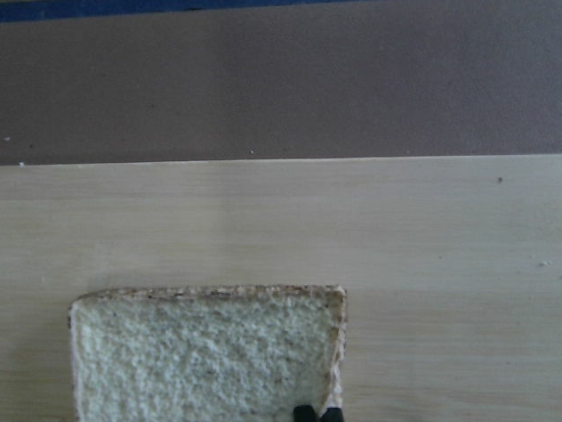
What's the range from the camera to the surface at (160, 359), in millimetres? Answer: Approximately 154 millimetres.
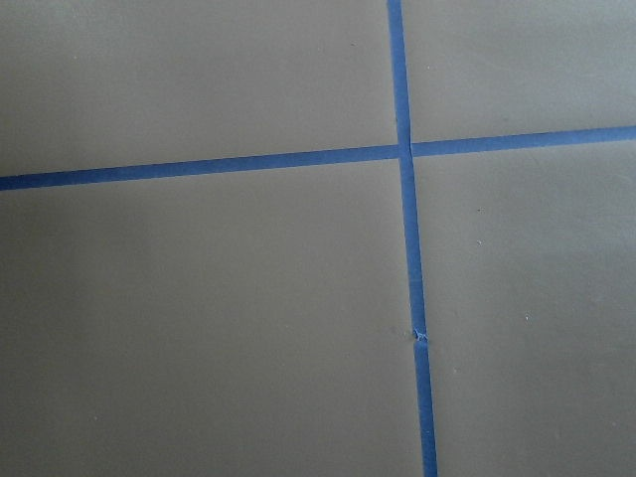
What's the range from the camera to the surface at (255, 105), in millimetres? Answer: Approximately 327 millimetres.
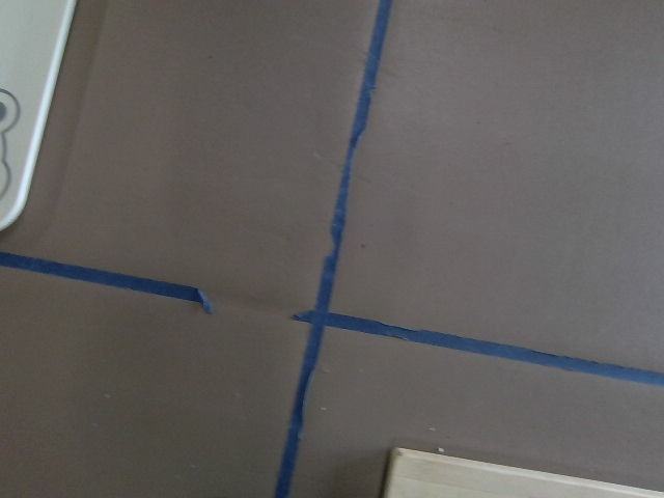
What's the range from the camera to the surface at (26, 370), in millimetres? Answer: Approximately 334 millimetres.
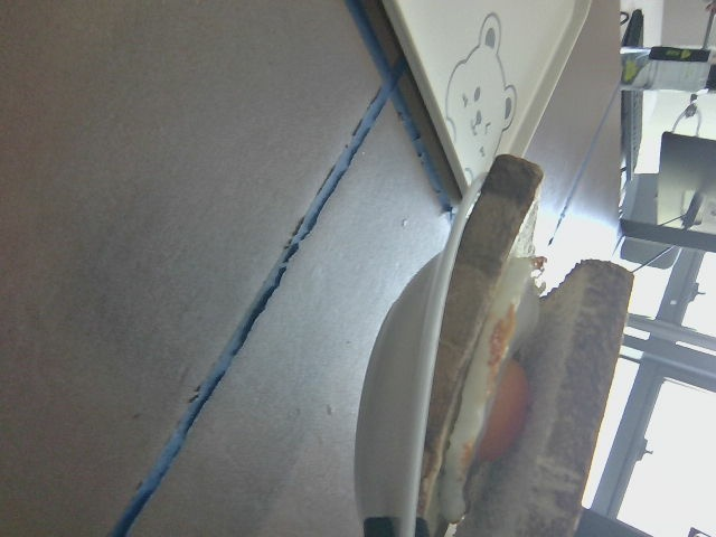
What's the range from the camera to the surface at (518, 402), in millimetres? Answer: Approximately 168 millimetres.
